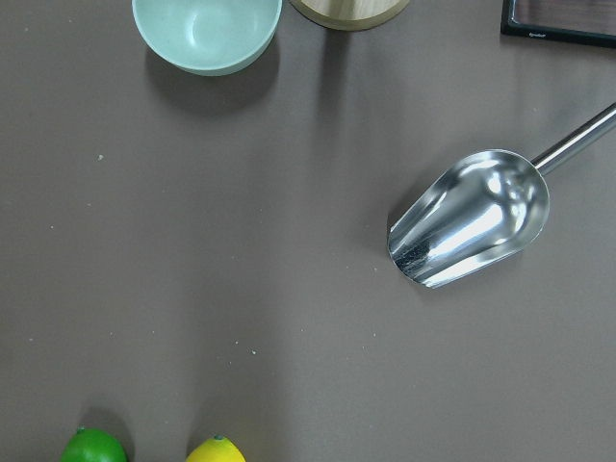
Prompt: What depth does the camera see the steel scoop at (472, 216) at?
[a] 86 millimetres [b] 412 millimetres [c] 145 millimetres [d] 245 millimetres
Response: [b] 412 millimetres

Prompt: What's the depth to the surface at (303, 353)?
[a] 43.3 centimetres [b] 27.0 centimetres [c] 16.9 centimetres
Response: [a] 43.3 centimetres

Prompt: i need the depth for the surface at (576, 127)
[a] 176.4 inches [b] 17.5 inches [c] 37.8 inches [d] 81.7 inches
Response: [b] 17.5 inches

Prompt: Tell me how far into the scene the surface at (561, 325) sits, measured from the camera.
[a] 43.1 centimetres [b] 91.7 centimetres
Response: [a] 43.1 centimetres

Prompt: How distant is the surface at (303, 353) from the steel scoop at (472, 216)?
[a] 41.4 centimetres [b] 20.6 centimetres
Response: [b] 20.6 centimetres

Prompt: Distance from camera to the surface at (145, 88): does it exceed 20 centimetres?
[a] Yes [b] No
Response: [a] Yes

